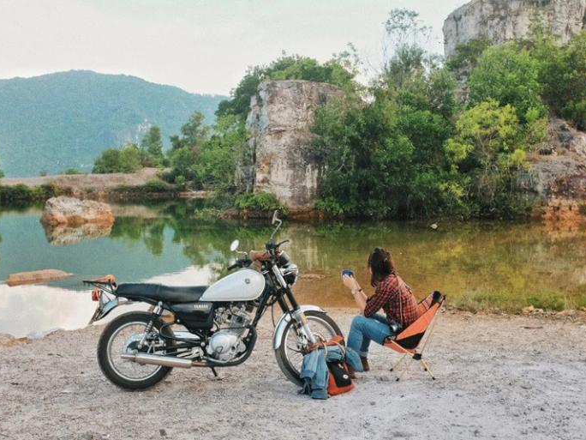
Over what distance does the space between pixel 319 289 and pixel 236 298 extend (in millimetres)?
8105

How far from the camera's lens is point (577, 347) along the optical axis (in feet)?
22.1

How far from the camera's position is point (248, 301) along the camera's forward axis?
5.18 metres

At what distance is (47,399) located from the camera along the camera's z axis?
16.4 feet

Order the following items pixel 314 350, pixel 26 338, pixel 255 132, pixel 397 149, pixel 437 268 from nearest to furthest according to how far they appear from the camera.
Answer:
pixel 314 350 → pixel 26 338 → pixel 437 268 → pixel 397 149 → pixel 255 132

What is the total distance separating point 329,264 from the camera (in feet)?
54.2

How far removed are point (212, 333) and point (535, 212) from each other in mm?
28915

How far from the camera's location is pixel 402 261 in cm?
1673

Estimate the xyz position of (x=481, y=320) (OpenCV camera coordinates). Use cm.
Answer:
(298, 158, 892)

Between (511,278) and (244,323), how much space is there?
1087cm

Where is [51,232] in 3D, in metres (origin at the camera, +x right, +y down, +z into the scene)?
(-12.01, 0.64, 27.71)

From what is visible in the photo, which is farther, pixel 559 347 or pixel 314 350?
pixel 559 347

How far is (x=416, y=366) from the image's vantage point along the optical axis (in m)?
5.97

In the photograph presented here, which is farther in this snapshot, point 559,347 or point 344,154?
point 344,154

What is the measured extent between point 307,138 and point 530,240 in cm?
1544

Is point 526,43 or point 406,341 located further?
point 526,43

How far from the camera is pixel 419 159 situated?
3129 cm

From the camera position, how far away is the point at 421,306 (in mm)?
5552

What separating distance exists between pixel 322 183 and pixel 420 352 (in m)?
27.6

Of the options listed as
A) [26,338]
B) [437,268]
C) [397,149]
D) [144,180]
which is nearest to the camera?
[26,338]

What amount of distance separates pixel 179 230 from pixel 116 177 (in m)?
37.6

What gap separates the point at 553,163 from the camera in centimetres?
3108

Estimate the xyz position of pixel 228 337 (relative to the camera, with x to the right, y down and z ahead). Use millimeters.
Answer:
(-590, 1070, 5099)
